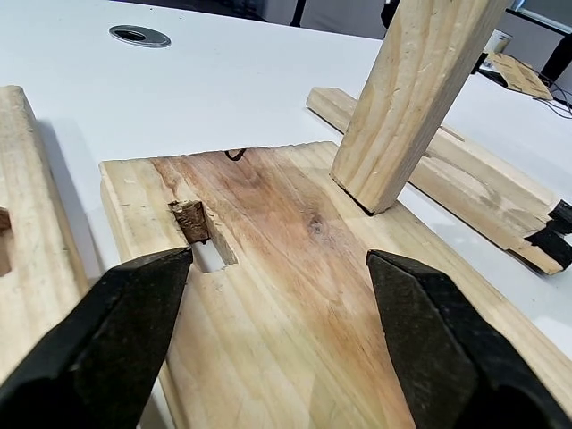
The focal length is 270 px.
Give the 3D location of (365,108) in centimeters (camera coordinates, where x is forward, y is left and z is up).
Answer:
(14.4, -4.2, 6.7)

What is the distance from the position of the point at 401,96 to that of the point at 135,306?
0.460 feet

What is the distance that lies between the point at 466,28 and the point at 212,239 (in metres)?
0.139

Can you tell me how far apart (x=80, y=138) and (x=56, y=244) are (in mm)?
108

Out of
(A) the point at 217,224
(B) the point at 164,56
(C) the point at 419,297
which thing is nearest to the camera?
(C) the point at 419,297

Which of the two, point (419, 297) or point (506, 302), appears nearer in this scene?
point (419, 297)

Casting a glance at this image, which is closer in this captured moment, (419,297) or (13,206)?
(419,297)

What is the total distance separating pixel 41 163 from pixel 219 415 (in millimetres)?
123

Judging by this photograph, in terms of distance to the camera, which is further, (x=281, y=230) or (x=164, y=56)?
(x=164, y=56)

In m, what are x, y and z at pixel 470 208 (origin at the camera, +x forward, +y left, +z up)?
(0.209, -0.142, 0.019)

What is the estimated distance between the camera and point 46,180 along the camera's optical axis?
0.110 metres

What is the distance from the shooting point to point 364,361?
0.095m

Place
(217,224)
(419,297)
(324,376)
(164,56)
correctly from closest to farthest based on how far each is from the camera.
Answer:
(419,297)
(324,376)
(217,224)
(164,56)

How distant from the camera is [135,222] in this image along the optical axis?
113mm

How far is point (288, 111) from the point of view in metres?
0.275

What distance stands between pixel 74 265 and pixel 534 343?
0.180 metres

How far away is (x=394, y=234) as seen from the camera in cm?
14.0

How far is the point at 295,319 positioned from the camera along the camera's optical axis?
10.0cm

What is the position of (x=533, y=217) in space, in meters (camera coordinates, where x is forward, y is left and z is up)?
(0.207, -0.189, 0.012)

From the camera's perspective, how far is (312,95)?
27.1 cm

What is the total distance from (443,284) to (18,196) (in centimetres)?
14.5

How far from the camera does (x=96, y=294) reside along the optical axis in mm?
61

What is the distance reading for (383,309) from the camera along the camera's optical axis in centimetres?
8.4
